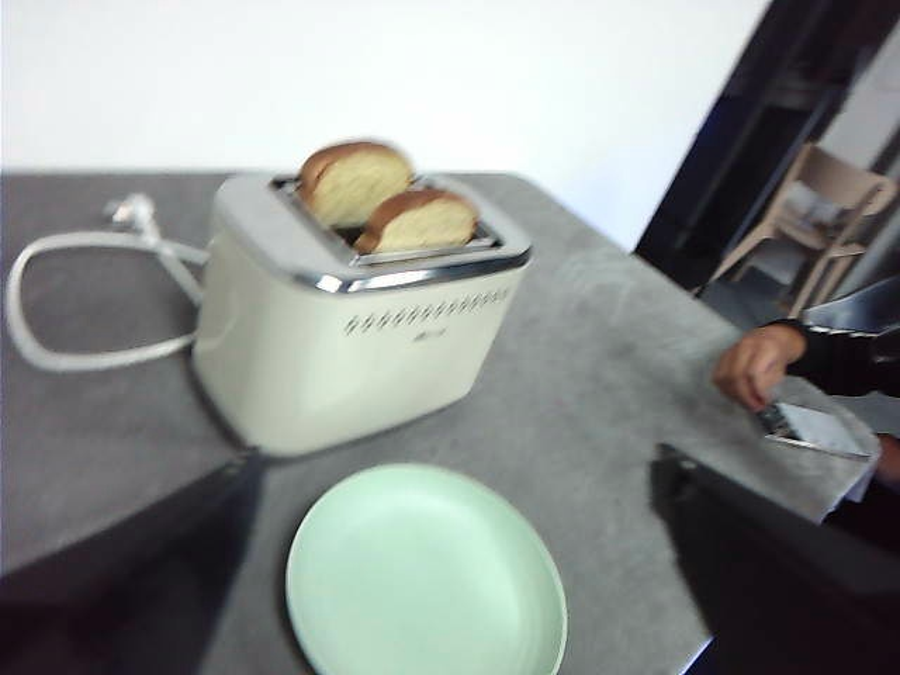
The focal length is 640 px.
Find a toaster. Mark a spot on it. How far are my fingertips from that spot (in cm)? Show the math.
Where the fingertips would meet: at (459, 466), depth ≈ 13.3 cm
Toaster: at (352, 339), depth ≈ 44.6 cm
Forward = object depth − fingertip depth = 44.6 − 13.3 = 31.3 cm
Right of the fingertips ≈ -7.5 cm
Down from the fingertips ≈ -2.6 cm
Straight-line distance = √(forward² + right² + down²) = √(31.3² + (-7.5)² + (-2.6)²) = 32.3 cm
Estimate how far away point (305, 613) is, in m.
0.415
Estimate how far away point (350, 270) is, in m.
0.423
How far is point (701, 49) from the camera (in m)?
1.415
